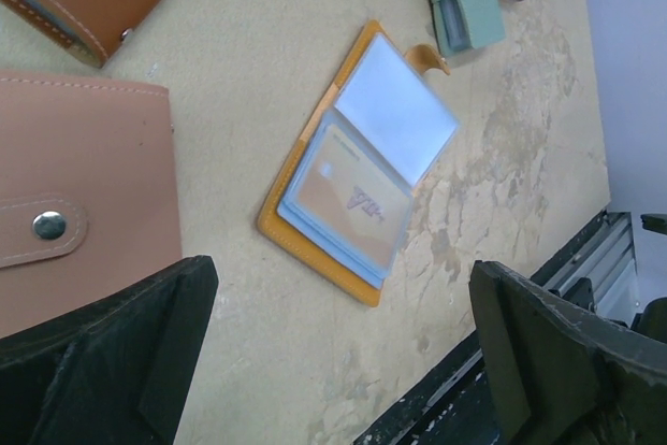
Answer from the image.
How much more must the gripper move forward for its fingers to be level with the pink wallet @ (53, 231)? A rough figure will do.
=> 14 mm
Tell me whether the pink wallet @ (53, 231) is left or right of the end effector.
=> Left
